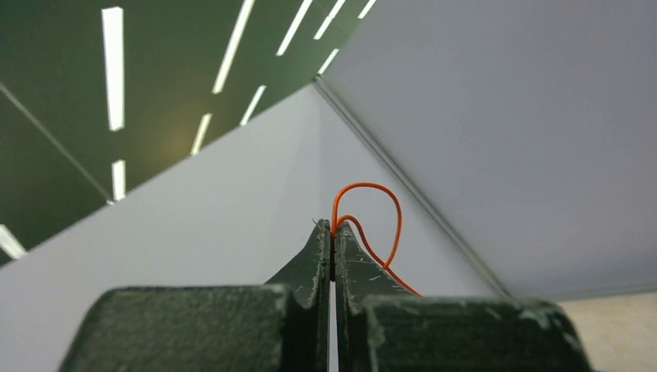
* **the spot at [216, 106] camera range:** 3.37m.
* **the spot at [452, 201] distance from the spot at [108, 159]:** 2.80m.
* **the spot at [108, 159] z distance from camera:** 2.72m.
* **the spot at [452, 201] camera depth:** 1.03m.
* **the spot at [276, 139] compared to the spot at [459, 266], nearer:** The spot at [276, 139].
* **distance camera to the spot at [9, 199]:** 2.25m.
